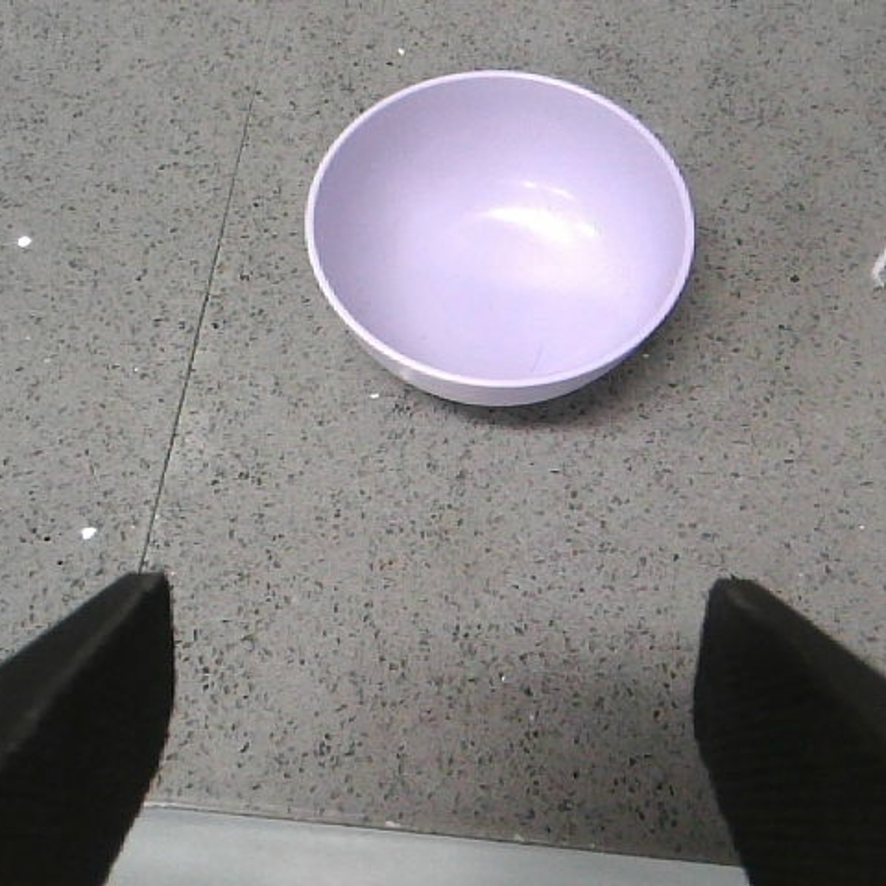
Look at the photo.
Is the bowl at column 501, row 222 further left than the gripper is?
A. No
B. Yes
A. No
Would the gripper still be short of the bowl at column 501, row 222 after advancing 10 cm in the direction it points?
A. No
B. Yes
B. Yes
